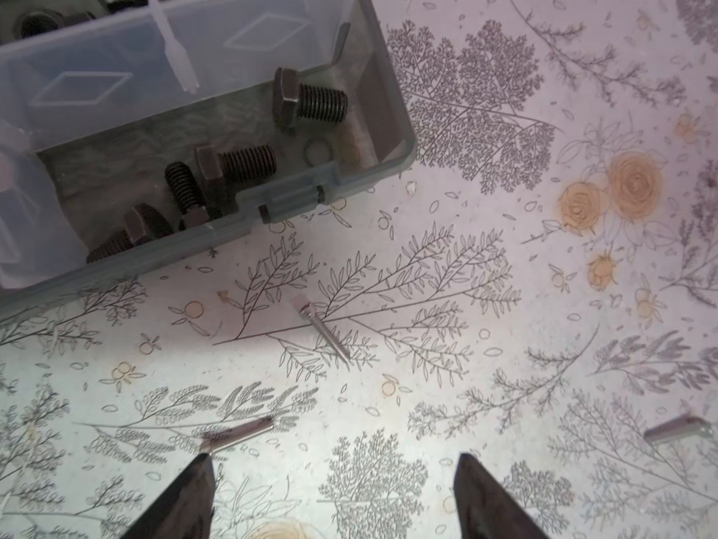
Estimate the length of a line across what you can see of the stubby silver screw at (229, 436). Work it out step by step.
True span ~ 3.5 cm
Opposite edges: (201, 445), (274, 424)
Span in the image = sqrt((274 - 201)**2 + (445 - 424)**2) = 76 px
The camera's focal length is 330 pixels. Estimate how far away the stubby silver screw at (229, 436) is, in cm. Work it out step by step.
Distance from the camera = focal length * true span / span in the image = 330 * 3.5 / 76 = 15.2 cm
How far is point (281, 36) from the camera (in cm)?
13.6
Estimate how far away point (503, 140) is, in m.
0.19
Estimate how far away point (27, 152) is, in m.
0.14
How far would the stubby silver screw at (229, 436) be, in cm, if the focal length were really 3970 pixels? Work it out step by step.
Distance from the camera = focal length * true span / span in the image = 3970 * 3.5 / 76 = 182.8 cm
